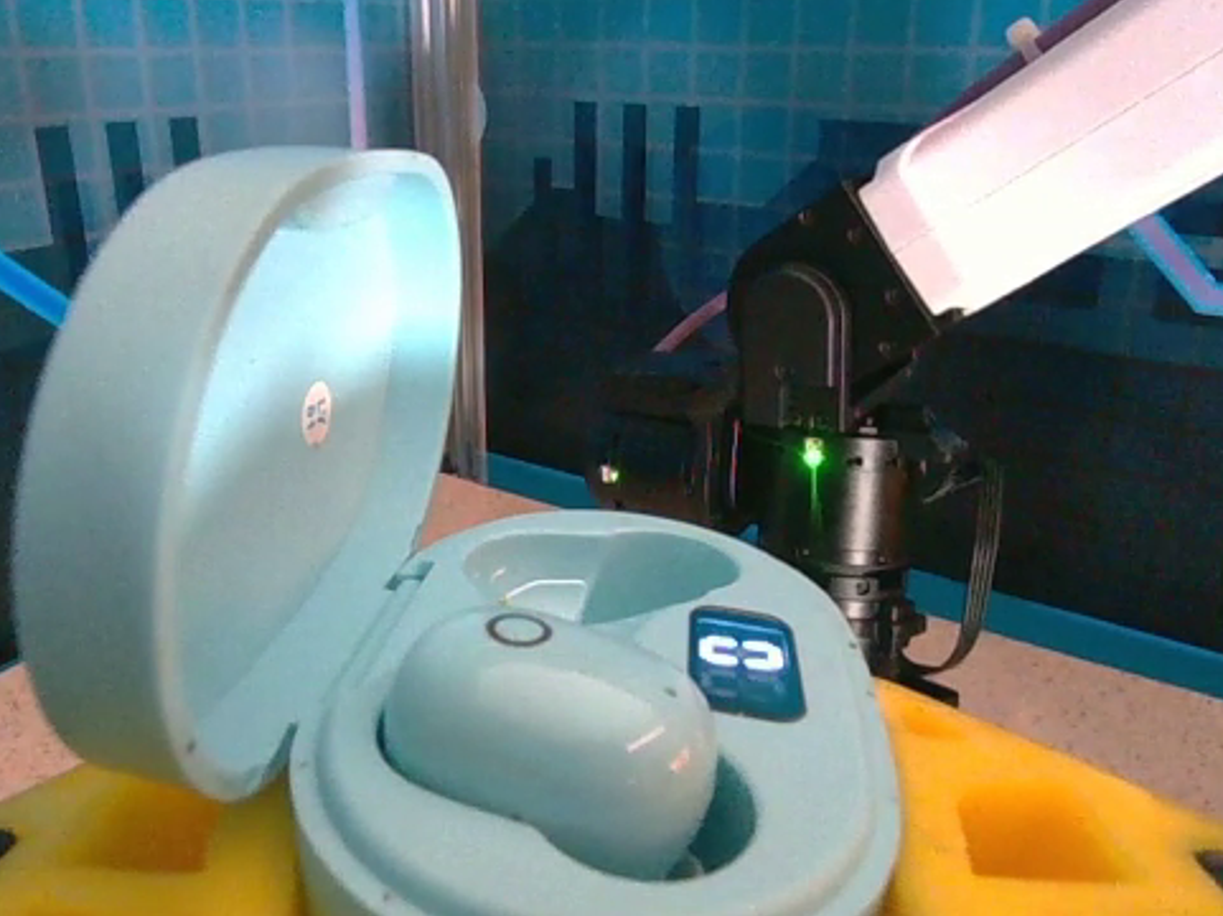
If a robot that mixes up left and right were told to grab the one on the left in this view, which of the lid seen at (232,459) or the small earbud seen at (530,718) would it grab? the small earbud
Starting at the middle of the photo, does the path to the lid seen at (232,459) head towards or away from the left border? towards
